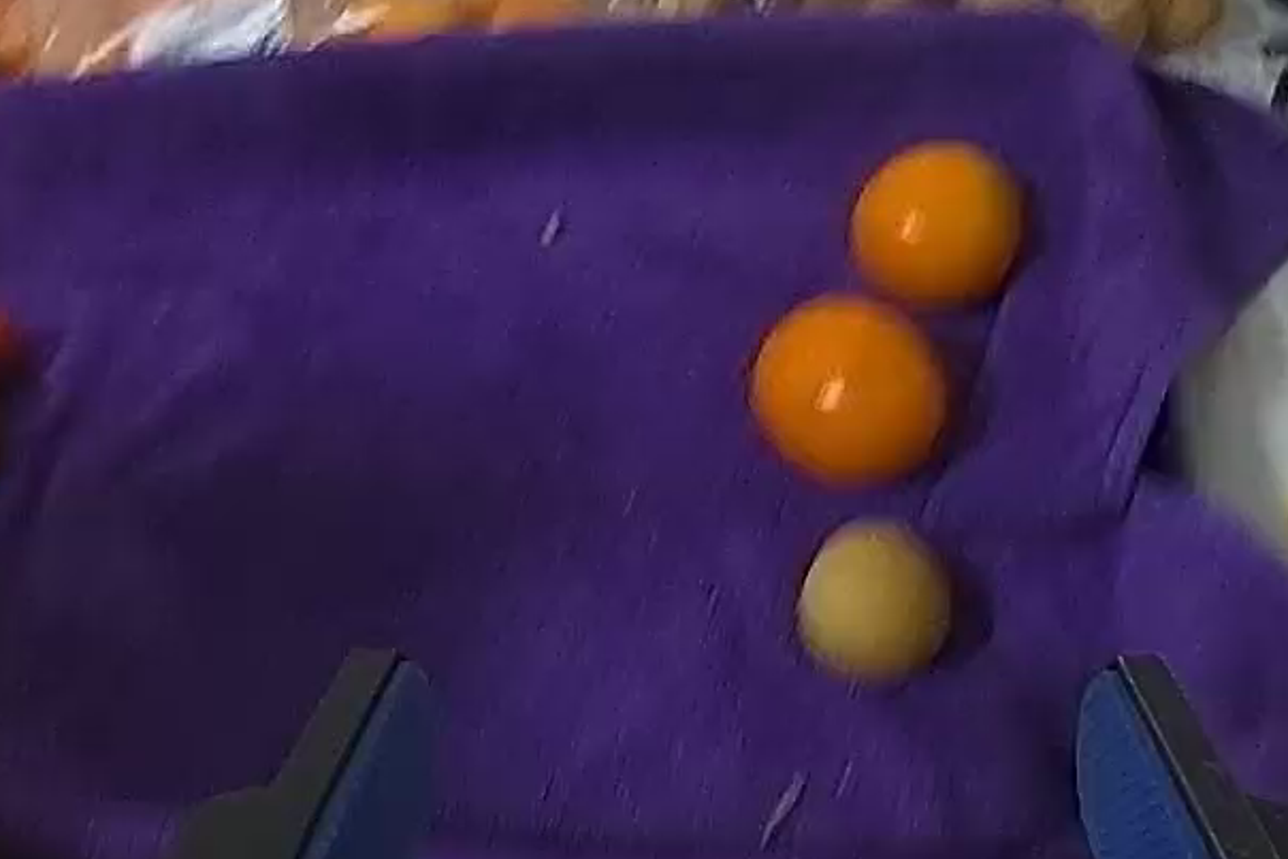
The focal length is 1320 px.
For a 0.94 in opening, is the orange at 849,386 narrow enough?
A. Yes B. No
B
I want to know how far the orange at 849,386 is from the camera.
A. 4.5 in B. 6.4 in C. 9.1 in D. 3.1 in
C
